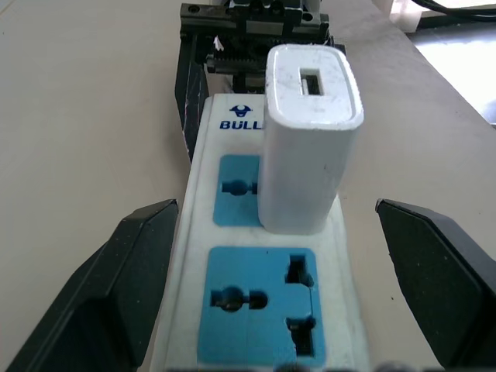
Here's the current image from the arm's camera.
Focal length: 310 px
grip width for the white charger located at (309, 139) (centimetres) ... 2
